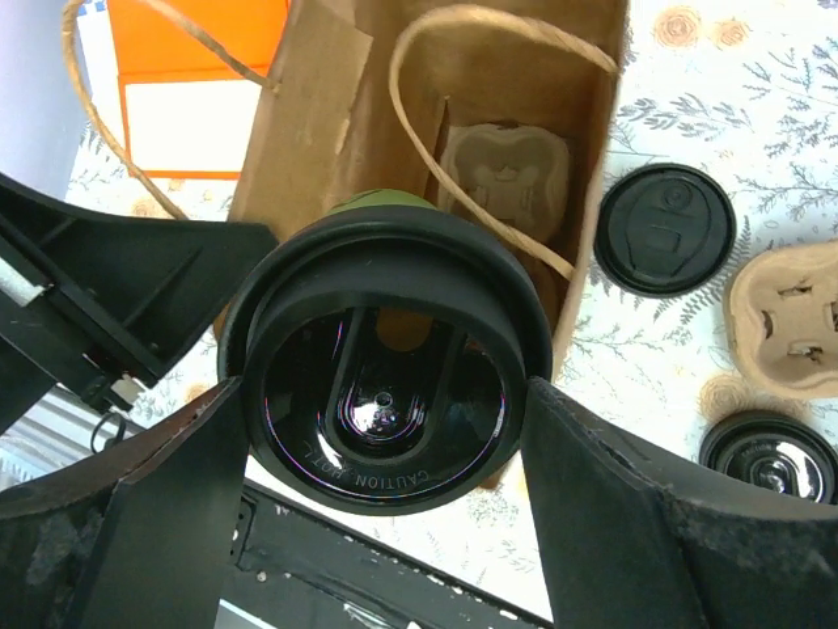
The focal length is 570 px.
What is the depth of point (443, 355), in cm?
14.5
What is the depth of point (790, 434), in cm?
40.9
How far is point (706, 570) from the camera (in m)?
0.06
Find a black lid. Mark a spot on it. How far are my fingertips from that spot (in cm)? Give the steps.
Where the fingertips would meet: pixel (384, 391), depth ≈ 14.9 cm
Black lid: pixel (665, 235), depth ≈ 36.7 cm
Forward = object depth - fingertip depth = 36.7 - 14.9 = 21.8 cm
Right of the fingertips ≈ 18.2 cm
Down from the fingertips ≈ -7.4 cm
Distance = √(forward² + right² + down²) = √(21.8² + 18.2² + (-7.4)²) = 29.3 cm
